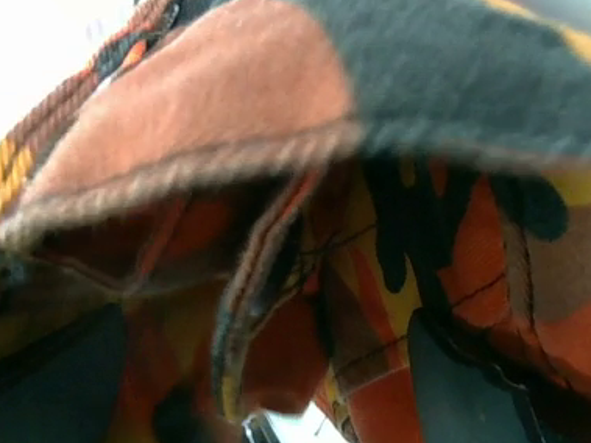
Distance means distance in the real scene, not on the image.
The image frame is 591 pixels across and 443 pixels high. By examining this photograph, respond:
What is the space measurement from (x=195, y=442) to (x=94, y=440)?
3.1 cm

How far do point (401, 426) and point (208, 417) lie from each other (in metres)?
0.050

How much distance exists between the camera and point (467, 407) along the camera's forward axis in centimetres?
10.1

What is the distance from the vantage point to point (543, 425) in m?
0.077

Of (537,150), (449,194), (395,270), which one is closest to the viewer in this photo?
(537,150)

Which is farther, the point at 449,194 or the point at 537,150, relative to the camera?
the point at 449,194

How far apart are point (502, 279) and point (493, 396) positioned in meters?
0.022

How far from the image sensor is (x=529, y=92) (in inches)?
2.65

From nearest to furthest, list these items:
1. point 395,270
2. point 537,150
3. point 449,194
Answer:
point 537,150, point 449,194, point 395,270

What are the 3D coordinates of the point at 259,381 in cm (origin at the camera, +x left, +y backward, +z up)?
(1.0, -17.0, -4.5)

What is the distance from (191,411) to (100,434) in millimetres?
27

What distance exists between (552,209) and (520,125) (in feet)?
0.088

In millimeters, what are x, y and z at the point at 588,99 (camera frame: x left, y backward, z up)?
(-31, -65, 13)

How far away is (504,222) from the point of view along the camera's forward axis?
0.321ft

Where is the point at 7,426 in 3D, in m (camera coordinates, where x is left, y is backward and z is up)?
(0.042, -0.087, -0.030)

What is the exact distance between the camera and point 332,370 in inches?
7.07

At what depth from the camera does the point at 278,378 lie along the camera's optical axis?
0.570ft

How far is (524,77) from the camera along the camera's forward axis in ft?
0.225

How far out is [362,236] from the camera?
149mm

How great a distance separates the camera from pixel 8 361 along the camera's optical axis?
0.103 meters

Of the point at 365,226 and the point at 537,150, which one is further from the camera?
the point at 365,226
